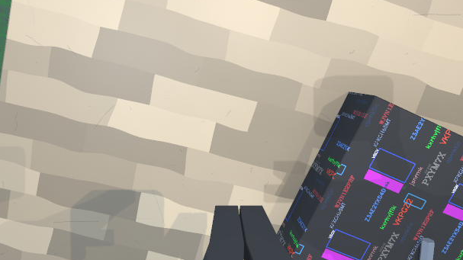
In the tool frame, the up-or-down offset from the tool line to the spot at column 408, row 241 is 76 mm down.
In the pointing direction, the distance still to close between the jaws and the box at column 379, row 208 is 99 mm.
From the viewpoint of this photo, the spot at column 396, row 173 is 227 mm away.
From the hand's current position, the box is to the right.
The forward offset of the spot at column 408, row 241 from the gripper's fingertips along the tool axis is 99 mm.
The lateral move that lines the hand up with the spot at column 408, row 241 is 143 mm right.
